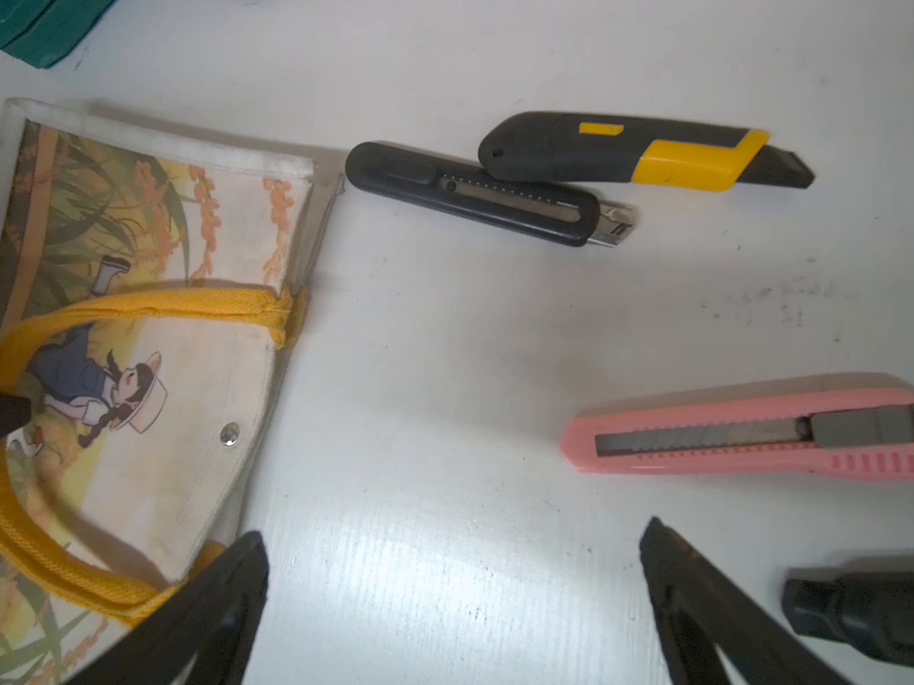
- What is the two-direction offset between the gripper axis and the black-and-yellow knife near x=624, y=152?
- The in-plane displacement from the gripper axis to the black-and-yellow knife near x=624, y=152 amounts to 8.4 cm to the right and 8.0 cm up.
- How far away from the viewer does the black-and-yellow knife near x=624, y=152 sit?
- Its depth is about 18.4 cm.
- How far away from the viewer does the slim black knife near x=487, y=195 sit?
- Its depth is about 20.8 cm.
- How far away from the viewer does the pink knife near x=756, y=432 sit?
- Its depth is about 17.0 cm.
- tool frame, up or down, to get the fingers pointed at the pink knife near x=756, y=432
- For pointing at the pink knife near x=756, y=432, the required vertical shift in gripper coordinates is down.
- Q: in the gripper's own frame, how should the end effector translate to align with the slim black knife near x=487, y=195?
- About 2.1 cm to the right and 6.0 cm up.
